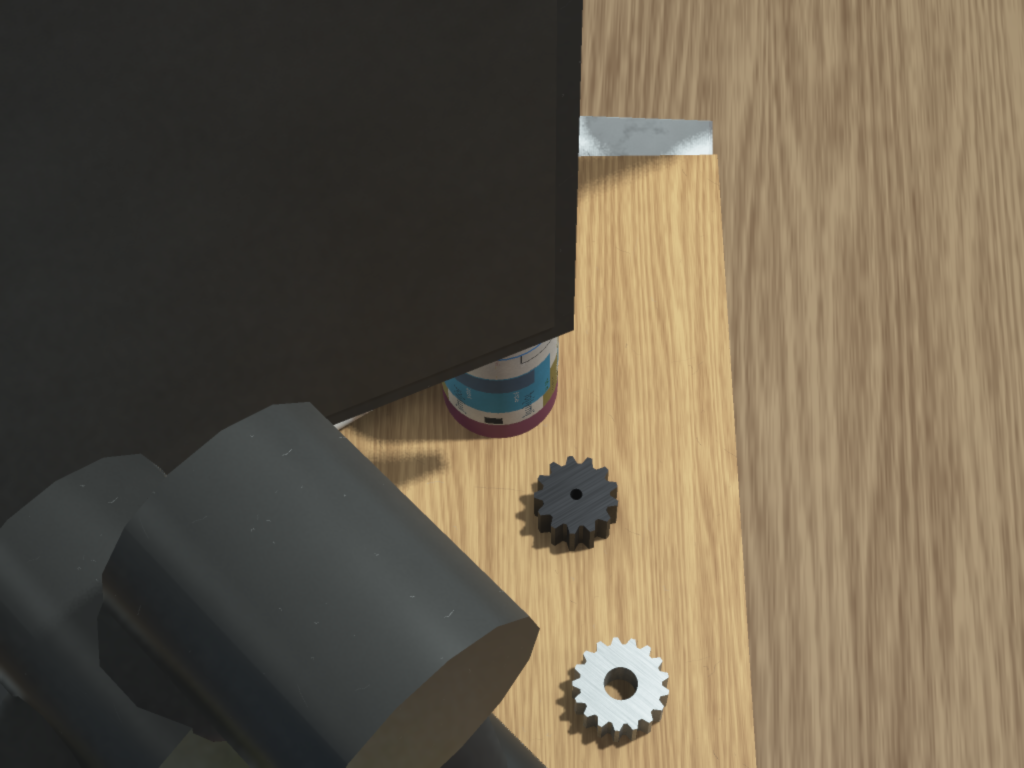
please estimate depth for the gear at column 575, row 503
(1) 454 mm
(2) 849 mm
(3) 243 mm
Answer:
(2) 849 mm
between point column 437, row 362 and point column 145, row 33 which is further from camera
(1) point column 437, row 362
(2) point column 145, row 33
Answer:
(1) point column 437, row 362
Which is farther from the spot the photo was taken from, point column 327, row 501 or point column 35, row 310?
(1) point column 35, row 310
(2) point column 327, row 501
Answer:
(1) point column 35, row 310
